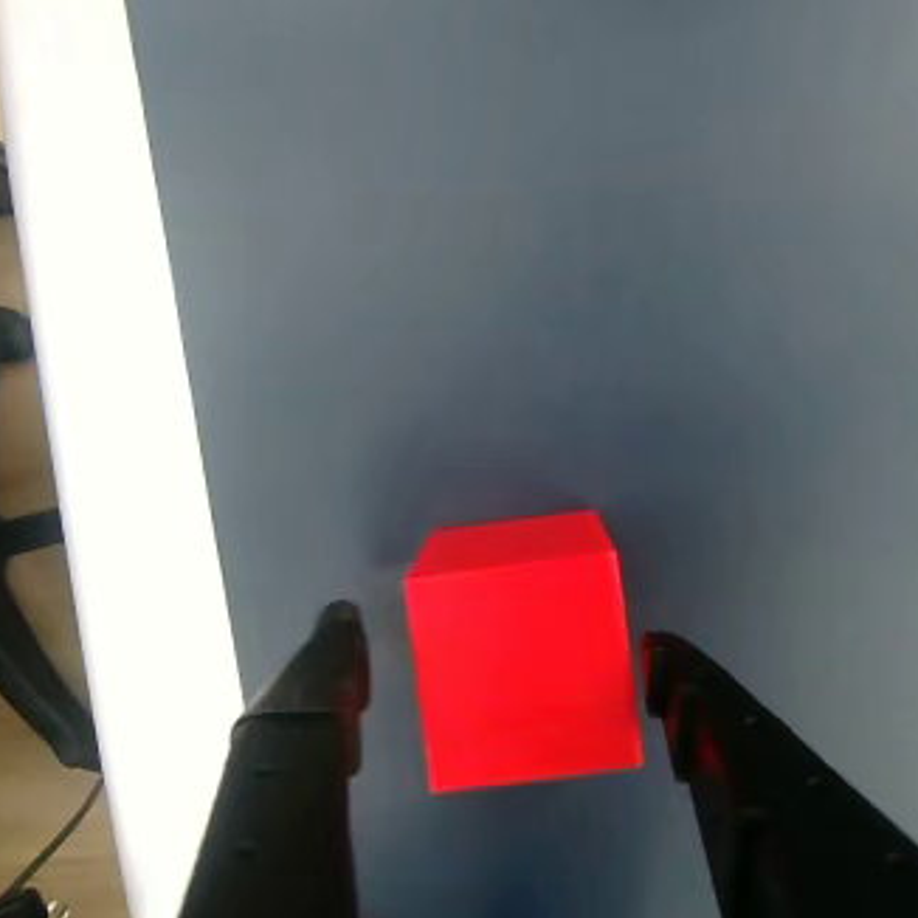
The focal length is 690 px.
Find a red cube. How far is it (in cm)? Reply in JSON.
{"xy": [516, 604], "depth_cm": 11.6}
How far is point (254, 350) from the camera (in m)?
0.158
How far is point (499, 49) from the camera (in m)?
0.153
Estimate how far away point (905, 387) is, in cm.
15.6
